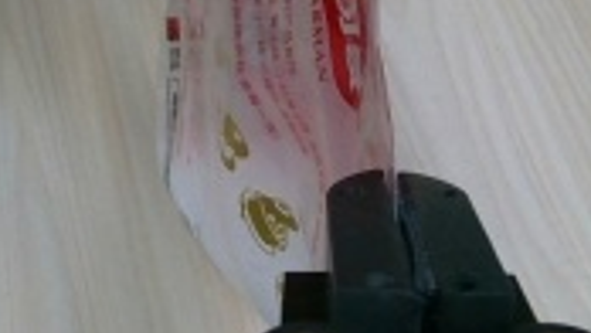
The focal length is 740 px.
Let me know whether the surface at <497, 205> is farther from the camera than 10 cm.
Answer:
Yes.
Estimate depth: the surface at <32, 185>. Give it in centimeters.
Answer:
29.5 cm or so.
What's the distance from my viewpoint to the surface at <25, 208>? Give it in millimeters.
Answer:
291 mm, roughly.
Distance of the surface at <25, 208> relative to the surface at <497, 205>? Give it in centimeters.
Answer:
Straight line: 19.1 cm.
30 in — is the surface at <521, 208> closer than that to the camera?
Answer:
Yes.
